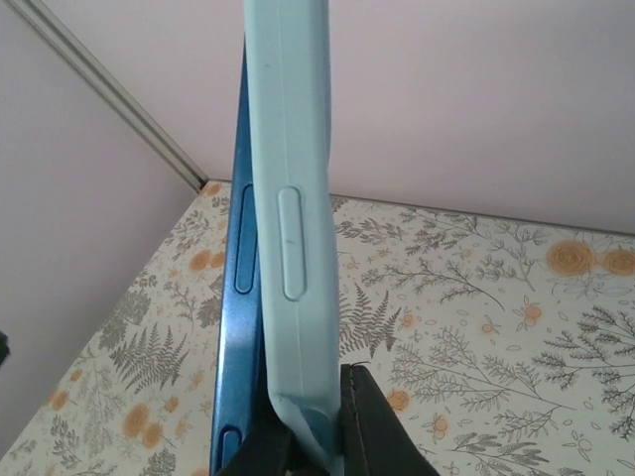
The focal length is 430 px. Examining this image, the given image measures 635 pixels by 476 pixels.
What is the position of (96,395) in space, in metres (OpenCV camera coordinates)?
(-0.309, 0.220, 0.589)

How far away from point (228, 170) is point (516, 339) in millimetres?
536

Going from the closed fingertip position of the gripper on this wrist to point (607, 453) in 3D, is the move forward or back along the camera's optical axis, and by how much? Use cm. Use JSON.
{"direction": "forward", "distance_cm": 20.7}

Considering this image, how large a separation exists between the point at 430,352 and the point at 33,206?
0.60 m

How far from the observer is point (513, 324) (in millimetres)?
386

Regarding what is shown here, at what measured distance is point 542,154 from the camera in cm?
37.0

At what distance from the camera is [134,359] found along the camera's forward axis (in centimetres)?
59.6

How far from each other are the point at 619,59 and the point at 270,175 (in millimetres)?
306

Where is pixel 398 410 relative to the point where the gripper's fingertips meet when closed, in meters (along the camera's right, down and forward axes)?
(0.072, 0.123, 0.294)

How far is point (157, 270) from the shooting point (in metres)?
0.70

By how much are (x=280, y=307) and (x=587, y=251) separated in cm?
41.4

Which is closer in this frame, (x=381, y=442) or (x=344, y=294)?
(x=381, y=442)

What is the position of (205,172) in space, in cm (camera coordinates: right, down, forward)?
(-21.2, -12.5, 80.7)

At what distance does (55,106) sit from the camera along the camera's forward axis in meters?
0.63

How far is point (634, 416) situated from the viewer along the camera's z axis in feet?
1.01

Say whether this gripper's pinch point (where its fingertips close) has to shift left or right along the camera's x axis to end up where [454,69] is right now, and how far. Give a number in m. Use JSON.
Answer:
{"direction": "right", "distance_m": 0.108}

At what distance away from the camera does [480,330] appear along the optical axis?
1.300 feet

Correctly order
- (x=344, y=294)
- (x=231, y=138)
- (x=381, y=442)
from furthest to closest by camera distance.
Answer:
(x=231, y=138)
(x=344, y=294)
(x=381, y=442)

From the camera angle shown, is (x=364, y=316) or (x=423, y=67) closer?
(x=423, y=67)

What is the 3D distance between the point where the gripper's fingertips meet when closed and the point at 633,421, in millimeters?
325

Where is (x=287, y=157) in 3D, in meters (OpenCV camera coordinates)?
(-0.005, -0.012, 0.066)

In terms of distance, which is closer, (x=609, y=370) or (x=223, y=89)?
(x=609, y=370)

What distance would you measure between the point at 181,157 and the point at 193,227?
15.0cm

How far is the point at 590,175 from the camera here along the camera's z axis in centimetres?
36.1

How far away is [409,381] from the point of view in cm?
40.0

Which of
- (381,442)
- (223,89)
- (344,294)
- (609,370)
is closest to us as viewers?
(381,442)

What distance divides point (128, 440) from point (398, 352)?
352 mm
